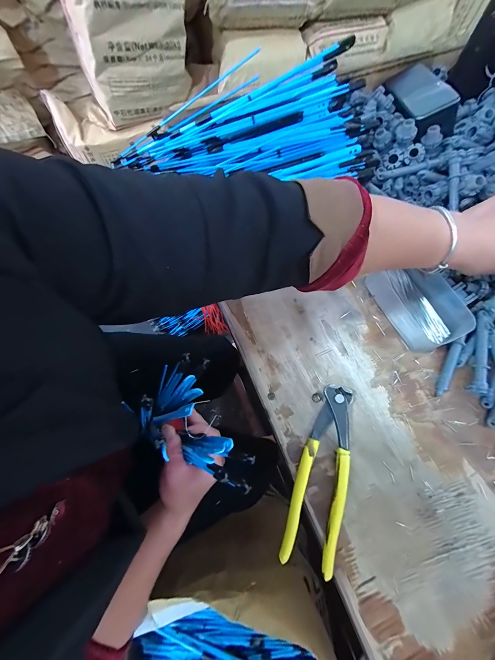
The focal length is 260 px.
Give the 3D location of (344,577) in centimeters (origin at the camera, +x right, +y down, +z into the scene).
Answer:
(8.6, 22.0, 23.4)

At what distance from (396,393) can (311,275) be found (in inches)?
7.04

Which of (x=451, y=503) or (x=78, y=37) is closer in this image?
(x=451, y=503)

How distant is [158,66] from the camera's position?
1.046 meters

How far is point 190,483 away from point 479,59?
2.168ft

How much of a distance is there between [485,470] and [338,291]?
0.780ft

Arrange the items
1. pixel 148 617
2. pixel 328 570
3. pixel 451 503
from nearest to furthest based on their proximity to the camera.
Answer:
pixel 328 570 < pixel 451 503 < pixel 148 617

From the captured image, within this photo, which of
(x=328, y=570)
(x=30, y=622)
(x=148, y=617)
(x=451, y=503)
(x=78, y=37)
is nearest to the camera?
(x=30, y=622)

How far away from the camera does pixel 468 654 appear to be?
21.6 centimetres

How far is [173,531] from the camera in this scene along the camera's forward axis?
30.4 centimetres

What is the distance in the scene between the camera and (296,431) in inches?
10.93

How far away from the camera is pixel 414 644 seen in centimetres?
21.8

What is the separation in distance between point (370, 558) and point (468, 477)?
0.127m

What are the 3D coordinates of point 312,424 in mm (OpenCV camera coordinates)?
(69, 100, 281)

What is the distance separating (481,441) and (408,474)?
0.087 m

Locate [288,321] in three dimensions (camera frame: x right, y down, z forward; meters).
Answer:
(0.051, -0.010, 0.326)

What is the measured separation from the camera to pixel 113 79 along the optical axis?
40.67 inches

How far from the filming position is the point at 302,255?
18.9 centimetres

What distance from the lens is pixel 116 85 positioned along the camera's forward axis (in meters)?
1.052

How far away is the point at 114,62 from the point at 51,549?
57.33 inches

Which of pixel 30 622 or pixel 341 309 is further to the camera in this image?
pixel 341 309

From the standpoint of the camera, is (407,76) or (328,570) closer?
(328,570)

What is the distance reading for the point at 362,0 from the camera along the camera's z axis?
43.23 inches
